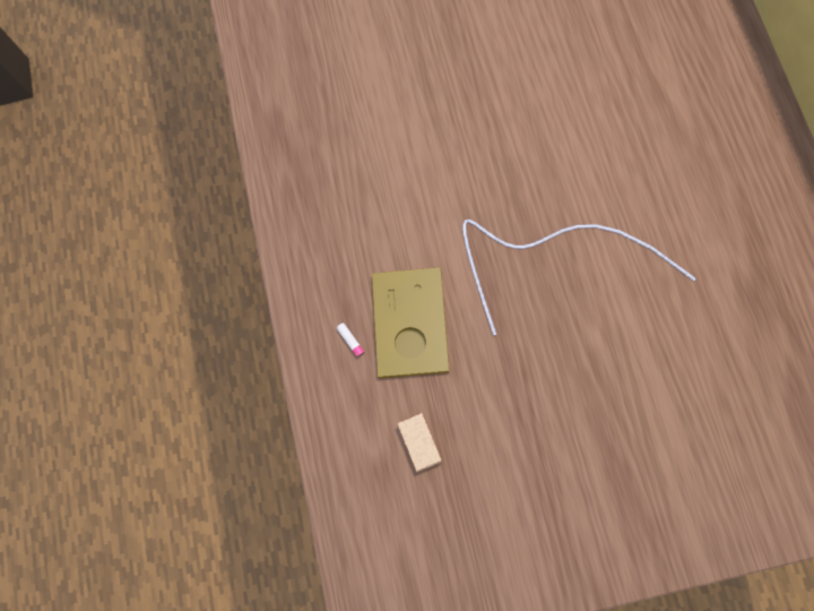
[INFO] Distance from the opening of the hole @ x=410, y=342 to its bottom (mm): 8 millimetres
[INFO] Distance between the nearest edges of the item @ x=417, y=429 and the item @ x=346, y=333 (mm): 94 millimetres
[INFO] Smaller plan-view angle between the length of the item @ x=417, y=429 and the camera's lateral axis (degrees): 68 deg
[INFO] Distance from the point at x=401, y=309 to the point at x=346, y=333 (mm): 71 millimetres
